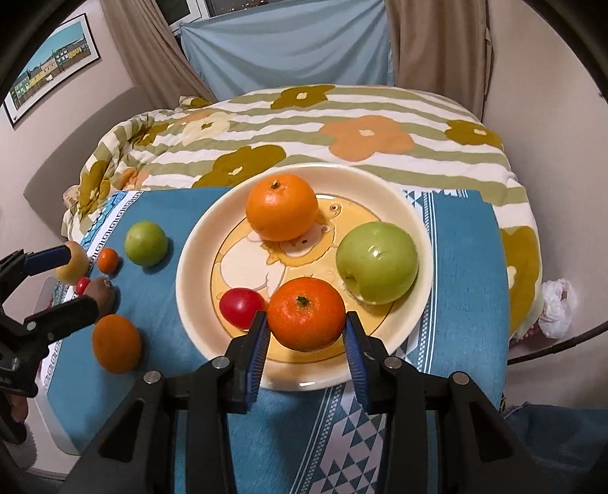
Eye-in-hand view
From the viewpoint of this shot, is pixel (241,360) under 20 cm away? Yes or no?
Yes.

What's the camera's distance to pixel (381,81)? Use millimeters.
1021

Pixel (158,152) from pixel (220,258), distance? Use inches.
40.8

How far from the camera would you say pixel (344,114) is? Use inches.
27.5

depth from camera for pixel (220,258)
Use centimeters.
20.8

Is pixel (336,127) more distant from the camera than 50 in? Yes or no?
No.

